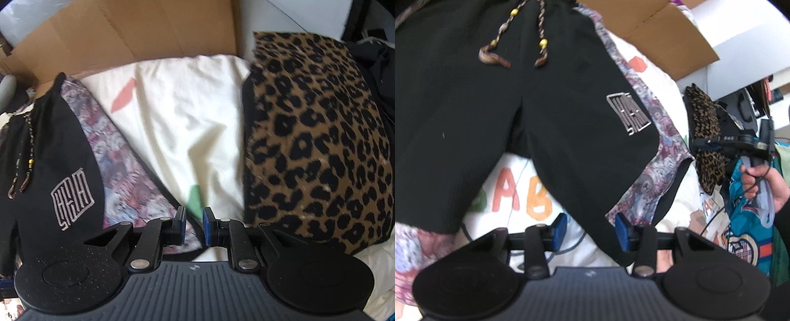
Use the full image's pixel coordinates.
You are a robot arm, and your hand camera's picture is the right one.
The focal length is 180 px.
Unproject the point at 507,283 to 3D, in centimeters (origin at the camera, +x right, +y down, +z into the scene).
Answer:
(-2.9, 3.8, 5.0)

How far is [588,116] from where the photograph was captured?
0.245 metres

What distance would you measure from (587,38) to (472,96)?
0.905 ft

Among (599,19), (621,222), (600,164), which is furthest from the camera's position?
(599,19)

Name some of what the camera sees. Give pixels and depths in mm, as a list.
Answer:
- purple patterned garment (656, 161): 330 mm
- black shorts (543, 111): 199 mm

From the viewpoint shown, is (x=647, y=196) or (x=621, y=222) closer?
(x=621, y=222)

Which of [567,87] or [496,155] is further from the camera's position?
[567,87]

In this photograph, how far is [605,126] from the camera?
26.0 centimetres

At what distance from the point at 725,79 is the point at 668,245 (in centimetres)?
73.3

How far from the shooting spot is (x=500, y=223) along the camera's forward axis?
153 mm

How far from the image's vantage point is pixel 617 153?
0.259 meters

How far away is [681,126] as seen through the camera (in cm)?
43.7

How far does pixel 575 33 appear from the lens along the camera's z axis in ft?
0.929

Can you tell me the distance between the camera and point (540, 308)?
0.138 feet

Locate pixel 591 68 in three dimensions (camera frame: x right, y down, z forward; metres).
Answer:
(0.000, -0.183, 0.284)

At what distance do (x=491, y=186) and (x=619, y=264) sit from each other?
175mm

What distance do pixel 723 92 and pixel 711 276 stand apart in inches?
31.12

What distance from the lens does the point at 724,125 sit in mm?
632
